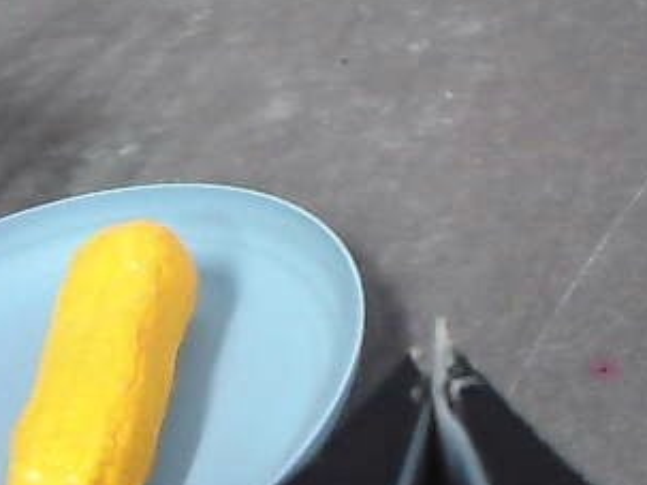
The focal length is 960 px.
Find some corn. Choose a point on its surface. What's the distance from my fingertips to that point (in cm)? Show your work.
Where the fingertips would meet: at (434, 374), depth ≈ 13.4 cm
Corn: at (84, 443), depth ≈ 25.4 cm
Ahead = object depth − fingertip depth = 25.4 − 13.4 = 12.0 cm
Right of the fingertips ≈ -9.2 cm
Down from the fingertips ≈ 4.1 cm
Distance = √(ahead² + right² + down²) = √(12.0² + (-9.2)² + 4.1²) = 15.7 cm
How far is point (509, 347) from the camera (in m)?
0.311
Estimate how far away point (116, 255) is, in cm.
31.5
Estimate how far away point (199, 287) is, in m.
0.356
